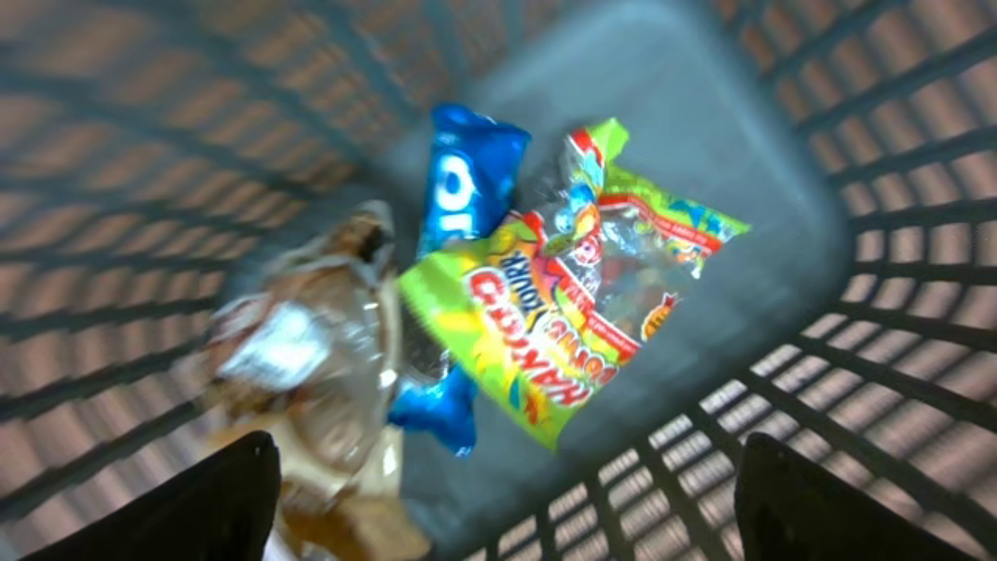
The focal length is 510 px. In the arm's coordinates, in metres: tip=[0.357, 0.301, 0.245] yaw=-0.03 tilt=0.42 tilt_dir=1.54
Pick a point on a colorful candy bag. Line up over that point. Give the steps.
Colorful candy bag: at (546, 318)
Where the gripper would land: (497, 333)
Offset right in the image ≈ 0.026 m
Offset up in the image ≈ 0.008 m
Image right, in the arm's axes = (cos(yaw), sin(yaw)) = (cos(-0.03), sin(-0.03)) = (1.000, -0.030)
Image up, in the arm's axes = (-sin(yaw), cos(yaw)) = (0.030, 1.000)
Move = offset right * image right + offset up * image up = 0.026 * (1.000, -0.030) + 0.008 * (0.030, 1.000) = (0.026, 0.007) m
New position = tip + move = (0.357, 0.301) + (0.026, 0.007) = (0.383, 0.308) m
Length of the move = sqrt(0.026^2 + 0.007^2) = 0.027 m
Lined up already (within 0.02 m)? 0.027 >= 0.02, so no
